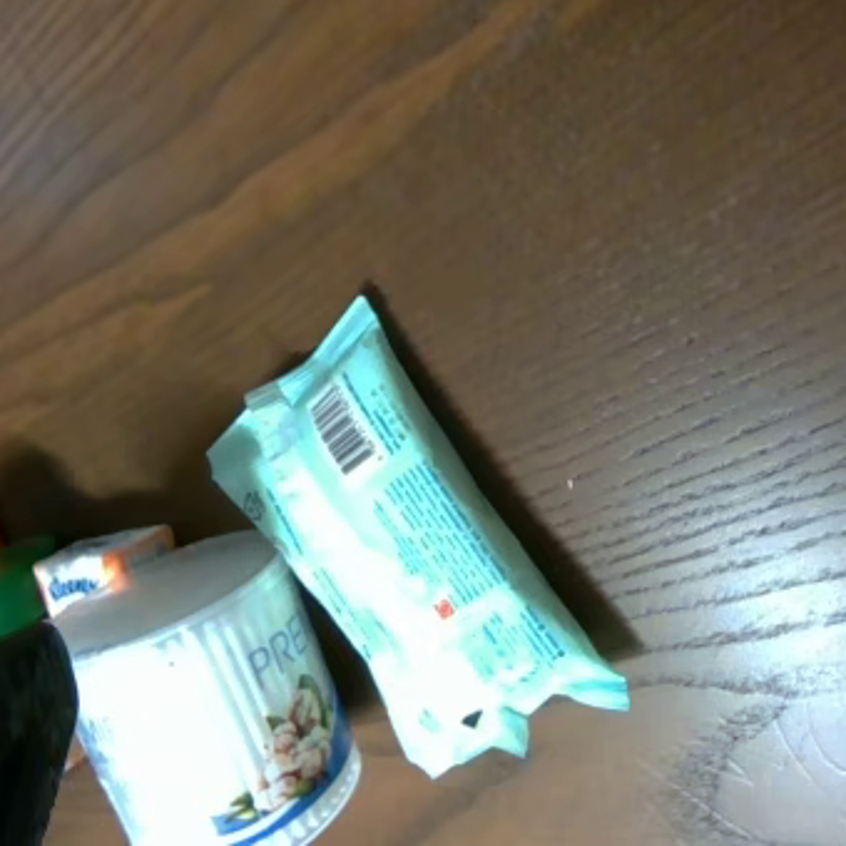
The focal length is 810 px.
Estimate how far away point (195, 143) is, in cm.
25.0
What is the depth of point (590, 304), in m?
0.21
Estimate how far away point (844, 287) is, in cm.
18.0
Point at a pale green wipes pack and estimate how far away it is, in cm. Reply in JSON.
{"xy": [337, 464], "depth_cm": 23.4}
